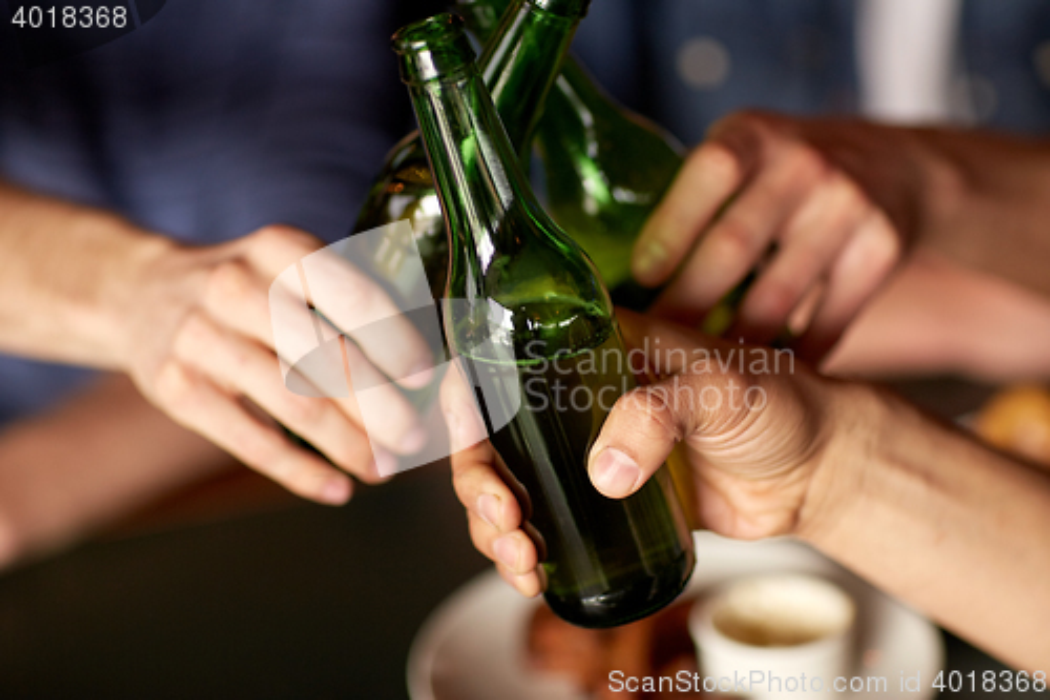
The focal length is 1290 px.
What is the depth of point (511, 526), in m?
0.46
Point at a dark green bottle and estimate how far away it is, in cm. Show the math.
Location: (538, 345)
Edge pixels: (429, 22), (631, 619)
Size in the image = √((631 - 429)² + (619 - 22)²) = 630 px
Actual size ≈ 22.0 cm
Depth = focal length · actual size / size in the image = 1290 · 22.0 / 630 = 45.0 cm
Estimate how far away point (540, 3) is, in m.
0.47
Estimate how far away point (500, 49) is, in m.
0.49
